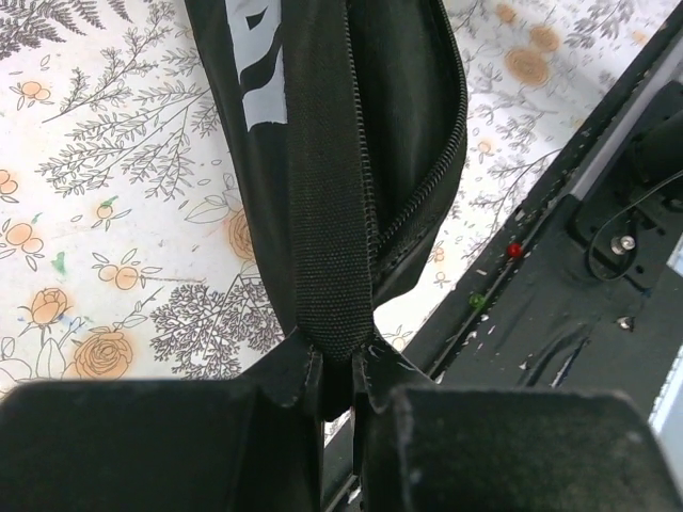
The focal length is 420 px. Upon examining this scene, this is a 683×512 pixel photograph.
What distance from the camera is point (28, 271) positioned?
0.215m

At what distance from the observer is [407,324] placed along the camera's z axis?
9.71 inches

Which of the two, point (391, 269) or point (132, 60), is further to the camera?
point (132, 60)

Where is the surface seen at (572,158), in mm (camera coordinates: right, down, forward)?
(177, -78, 319)

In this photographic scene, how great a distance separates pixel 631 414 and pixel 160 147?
0.885ft

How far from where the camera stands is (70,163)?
238 millimetres

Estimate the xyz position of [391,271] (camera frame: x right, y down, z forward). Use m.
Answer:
(0.014, 0.003, 0.120)

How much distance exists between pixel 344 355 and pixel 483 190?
224mm

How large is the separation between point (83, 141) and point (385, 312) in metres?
0.205

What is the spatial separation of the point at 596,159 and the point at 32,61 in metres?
0.395

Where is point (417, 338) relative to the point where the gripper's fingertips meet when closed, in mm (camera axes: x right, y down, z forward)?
(46, 27, 97)

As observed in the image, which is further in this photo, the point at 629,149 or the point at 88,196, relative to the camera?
the point at 629,149

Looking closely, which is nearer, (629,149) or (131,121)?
(131,121)

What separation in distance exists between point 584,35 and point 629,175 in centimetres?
14.8

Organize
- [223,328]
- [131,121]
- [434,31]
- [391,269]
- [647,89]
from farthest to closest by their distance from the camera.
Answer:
[647,89]
[131,121]
[223,328]
[434,31]
[391,269]

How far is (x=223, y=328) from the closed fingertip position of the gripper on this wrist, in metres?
0.101

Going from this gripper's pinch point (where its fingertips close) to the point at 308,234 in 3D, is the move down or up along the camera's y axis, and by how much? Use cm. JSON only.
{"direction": "up", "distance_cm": 2.6}

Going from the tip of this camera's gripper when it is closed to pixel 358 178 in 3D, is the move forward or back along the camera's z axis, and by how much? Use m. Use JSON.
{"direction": "back", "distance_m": 0.043}

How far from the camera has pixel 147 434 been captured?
0.031 metres

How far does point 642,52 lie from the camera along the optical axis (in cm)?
37.3

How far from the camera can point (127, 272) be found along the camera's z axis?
225 mm

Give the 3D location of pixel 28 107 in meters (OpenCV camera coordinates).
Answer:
(-0.186, -0.091, 0.244)

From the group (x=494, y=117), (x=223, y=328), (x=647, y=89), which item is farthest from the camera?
(x=647, y=89)

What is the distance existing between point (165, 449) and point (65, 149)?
26.8 centimetres

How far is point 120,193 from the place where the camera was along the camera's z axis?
23.8 centimetres

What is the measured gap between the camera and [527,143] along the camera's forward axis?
31.1cm

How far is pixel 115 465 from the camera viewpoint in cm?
3.0
